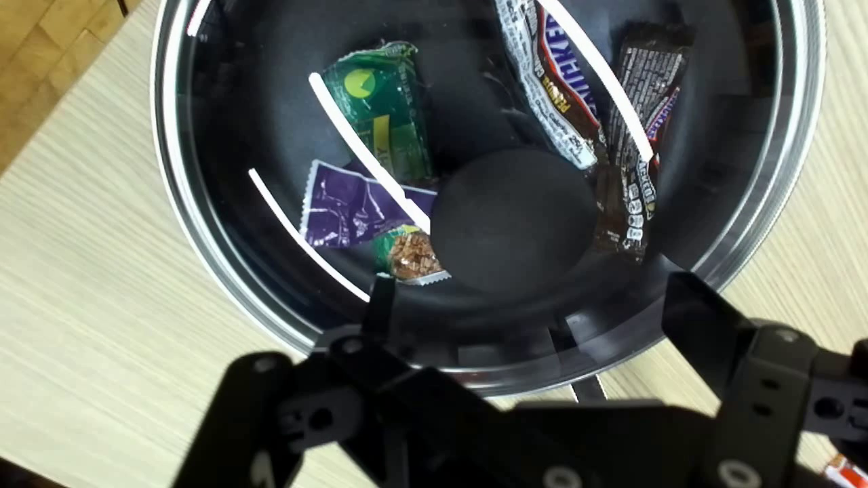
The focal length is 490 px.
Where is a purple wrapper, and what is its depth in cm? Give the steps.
Location: (350, 211)
Edge pixels: (304, 200), (412, 223)
Apparent size = √((412 − 304)² + (223 − 200)²) = 110 px
Actual size ≈ 5.1 cm
Distance from the camera = focal length × actual size / apparent size = 490 × 5.1 / 110 = 22.7 cm
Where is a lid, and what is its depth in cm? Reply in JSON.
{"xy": [344, 134], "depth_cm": 25.5}
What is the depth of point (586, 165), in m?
0.256
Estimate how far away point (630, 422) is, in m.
0.089
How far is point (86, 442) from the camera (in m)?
0.383
